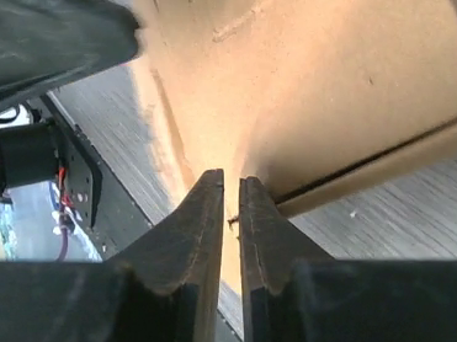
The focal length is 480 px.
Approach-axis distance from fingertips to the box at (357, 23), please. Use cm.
That'd be 0.8 cm.

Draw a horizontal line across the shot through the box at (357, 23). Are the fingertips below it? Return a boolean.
True.

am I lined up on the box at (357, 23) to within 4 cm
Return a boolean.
False

